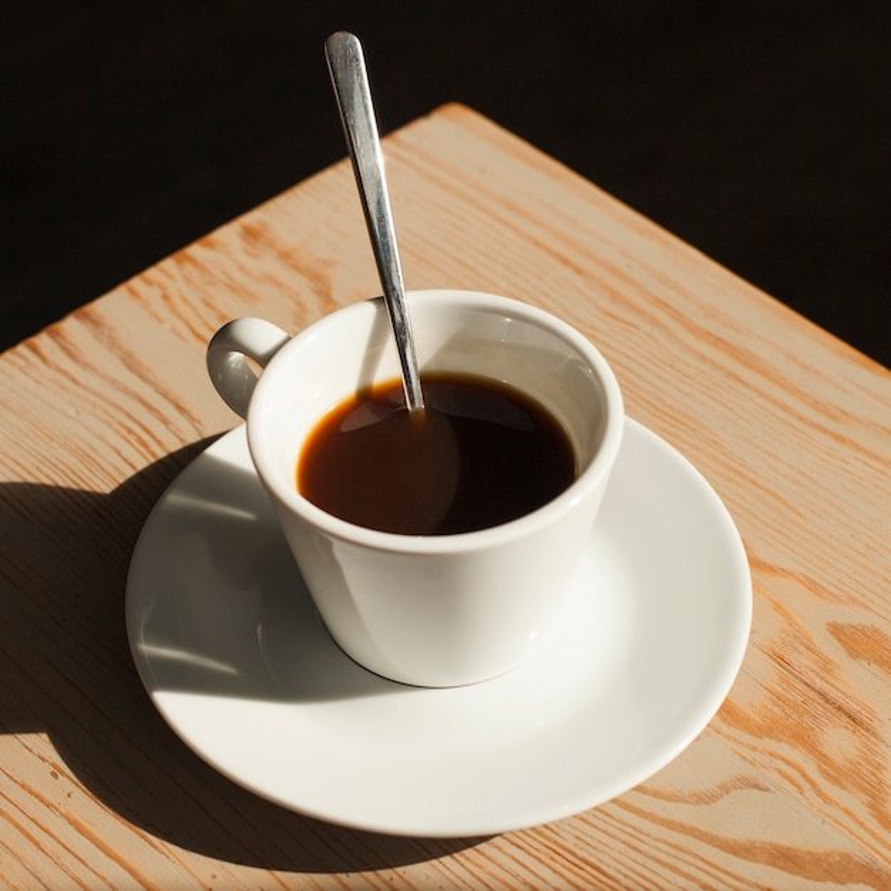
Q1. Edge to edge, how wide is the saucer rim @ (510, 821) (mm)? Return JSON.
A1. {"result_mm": 137}

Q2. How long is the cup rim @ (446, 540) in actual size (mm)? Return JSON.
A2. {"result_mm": 82}

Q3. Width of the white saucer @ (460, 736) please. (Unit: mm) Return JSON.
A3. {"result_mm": 143}

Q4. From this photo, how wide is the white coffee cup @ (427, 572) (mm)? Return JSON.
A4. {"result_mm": 85}

